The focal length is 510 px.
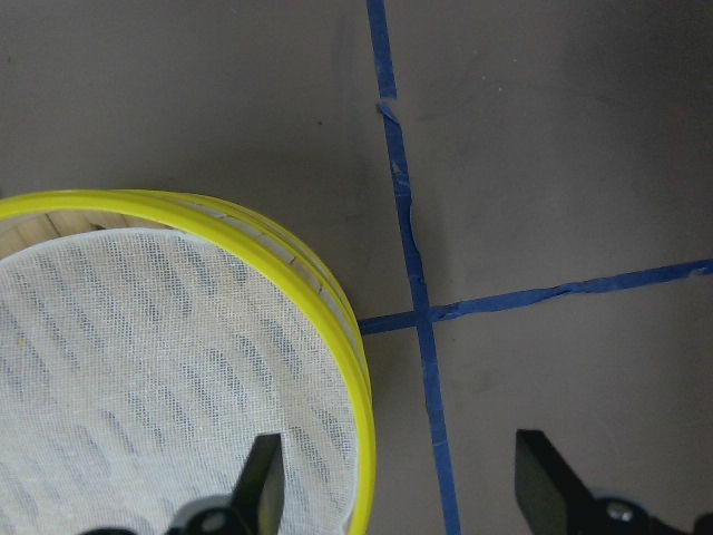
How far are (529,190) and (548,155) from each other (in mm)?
24

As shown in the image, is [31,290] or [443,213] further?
[443,213]

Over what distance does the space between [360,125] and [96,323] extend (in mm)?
178

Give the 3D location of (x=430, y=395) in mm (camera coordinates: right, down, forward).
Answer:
(43, 84, 328)

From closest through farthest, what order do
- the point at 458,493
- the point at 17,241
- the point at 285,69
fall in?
1. the point at 17,241
2. the point at 285,69
3. the point at 458,493

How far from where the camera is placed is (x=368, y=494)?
0.678 feet

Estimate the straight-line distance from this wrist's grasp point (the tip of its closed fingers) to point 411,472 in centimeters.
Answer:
19.1

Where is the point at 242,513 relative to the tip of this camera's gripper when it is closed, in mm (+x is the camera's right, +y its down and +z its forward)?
(-37, -6, -48)

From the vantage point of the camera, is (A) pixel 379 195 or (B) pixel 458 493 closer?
(A) pixel 379 195

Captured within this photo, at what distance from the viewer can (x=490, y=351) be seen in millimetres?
327

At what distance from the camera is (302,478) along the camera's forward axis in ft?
0.77

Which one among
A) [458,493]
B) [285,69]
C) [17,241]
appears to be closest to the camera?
[17,241]

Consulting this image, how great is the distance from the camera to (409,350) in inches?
12.77

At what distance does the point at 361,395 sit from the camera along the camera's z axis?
7.92 inches

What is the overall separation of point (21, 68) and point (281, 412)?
0.811 ft

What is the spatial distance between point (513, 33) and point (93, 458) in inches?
12.48

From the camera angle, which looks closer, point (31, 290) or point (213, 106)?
point (31, 290)

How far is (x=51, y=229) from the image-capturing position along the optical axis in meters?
0.20

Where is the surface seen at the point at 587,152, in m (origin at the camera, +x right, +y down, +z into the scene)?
(0.138, -0.069, 0.315)

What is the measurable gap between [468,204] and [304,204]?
100 mm

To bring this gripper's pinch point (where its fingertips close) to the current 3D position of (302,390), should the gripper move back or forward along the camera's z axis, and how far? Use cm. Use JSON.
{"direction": "forward", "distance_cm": 7.2}

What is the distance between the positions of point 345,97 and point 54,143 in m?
0.17

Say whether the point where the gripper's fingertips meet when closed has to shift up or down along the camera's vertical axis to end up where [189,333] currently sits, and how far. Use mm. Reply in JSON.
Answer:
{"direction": "up", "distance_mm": 29}

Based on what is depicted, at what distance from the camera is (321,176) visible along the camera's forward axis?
0.31 m

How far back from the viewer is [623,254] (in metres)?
0.32

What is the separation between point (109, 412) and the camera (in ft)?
0.76

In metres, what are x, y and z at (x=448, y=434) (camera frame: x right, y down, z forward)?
(0.055, 0.110, 0.332)
